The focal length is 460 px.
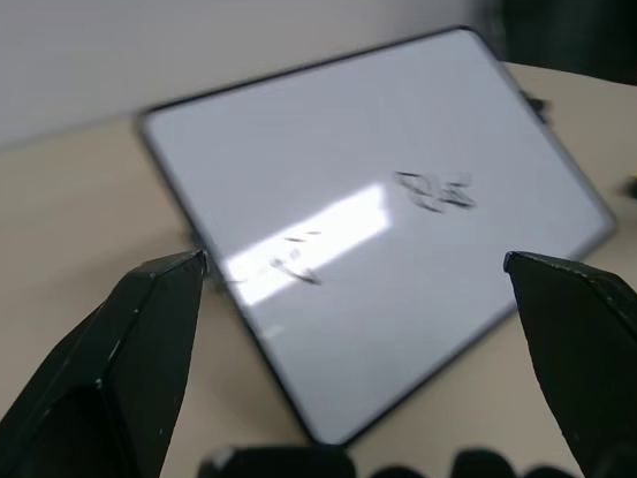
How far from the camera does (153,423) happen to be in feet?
0.234

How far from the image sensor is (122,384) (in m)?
0.062

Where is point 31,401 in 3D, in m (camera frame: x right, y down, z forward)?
(-0.036, 0.020, 0.057)

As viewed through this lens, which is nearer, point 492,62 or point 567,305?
point 567,305

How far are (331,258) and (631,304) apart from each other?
0.180 metres

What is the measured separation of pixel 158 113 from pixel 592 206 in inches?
12.44

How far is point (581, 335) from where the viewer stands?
0.249 feet

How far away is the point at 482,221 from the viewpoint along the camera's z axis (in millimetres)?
295

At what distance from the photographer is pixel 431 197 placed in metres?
0.286

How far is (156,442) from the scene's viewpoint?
0.073 metres

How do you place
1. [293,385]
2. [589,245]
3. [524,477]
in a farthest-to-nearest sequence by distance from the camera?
1. [589,245]
2. [293,385]
3. [524,477]

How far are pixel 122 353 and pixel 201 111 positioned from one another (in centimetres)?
20.1

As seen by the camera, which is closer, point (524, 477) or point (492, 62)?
point (524, 477)

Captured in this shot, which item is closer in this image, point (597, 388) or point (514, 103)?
point (597, 388)

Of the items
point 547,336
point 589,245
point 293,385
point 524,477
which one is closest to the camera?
point 524,477

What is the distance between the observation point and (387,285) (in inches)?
9.99

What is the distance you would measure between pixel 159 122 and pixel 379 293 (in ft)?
0.480

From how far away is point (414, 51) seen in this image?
1.041ft

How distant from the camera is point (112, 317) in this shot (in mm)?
67

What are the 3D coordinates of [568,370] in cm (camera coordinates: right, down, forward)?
(4.4, 2.3, 7.9)

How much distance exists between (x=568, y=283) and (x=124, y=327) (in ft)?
0.243

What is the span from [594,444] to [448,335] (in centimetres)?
19.0

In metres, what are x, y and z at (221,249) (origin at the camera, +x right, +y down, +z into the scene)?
(-0.047, 0.005, 0.224)
